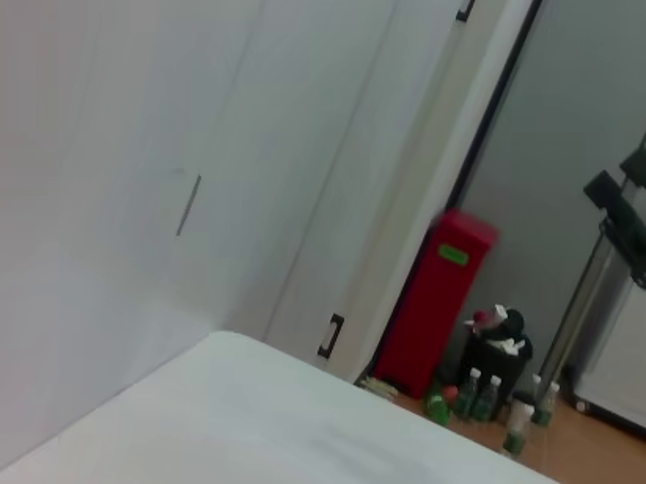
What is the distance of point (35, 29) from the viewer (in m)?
0.352

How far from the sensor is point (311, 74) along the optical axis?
0.756 m

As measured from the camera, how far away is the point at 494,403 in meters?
2.577

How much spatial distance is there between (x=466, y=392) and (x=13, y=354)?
2.195 metres

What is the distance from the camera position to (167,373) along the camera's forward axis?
0.725 metres

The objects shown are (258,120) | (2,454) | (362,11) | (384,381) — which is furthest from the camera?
(384,381)

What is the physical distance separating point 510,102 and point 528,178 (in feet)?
0.706

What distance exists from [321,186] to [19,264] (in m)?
0.552

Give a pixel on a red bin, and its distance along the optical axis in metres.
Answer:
(437,304), 2.456 metres

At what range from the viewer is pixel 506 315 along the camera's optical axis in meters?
2.597

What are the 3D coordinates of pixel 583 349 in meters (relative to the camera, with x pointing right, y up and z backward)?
(0.783, -0.323, -2.875)

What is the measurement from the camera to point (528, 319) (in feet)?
8.841

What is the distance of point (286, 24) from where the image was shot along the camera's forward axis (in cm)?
64.1

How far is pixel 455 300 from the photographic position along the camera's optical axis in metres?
2.451

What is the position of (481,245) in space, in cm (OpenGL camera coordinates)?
(40.3, -1.0, -241.9)

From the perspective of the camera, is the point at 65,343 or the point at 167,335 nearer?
the point at 65,343

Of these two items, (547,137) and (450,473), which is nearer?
(450,473)

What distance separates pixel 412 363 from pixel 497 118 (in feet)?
2.326
